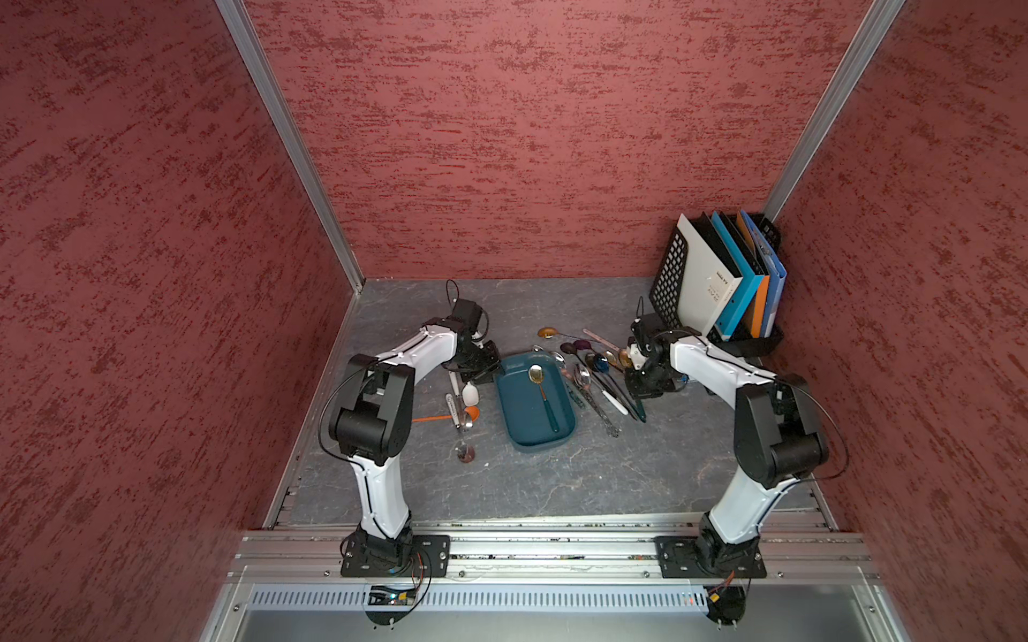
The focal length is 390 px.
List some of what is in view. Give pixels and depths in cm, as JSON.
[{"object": "gold spoon at back", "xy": [550, 332], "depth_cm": 111.3}, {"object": "ornate silver spoon", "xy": [582, 374], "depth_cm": 98.4}, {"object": "purple iridescent spoon", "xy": [572, 348], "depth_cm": 106.9}, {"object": "white handled spoon", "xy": [605, 393], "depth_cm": 97.3}]
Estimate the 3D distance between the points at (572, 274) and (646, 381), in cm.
52.5
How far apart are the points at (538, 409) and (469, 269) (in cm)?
52.0
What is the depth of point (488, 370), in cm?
86.9
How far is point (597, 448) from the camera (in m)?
0.89
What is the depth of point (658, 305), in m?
1.14
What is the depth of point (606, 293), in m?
1.21
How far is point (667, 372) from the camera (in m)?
0.77
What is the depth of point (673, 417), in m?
0.95
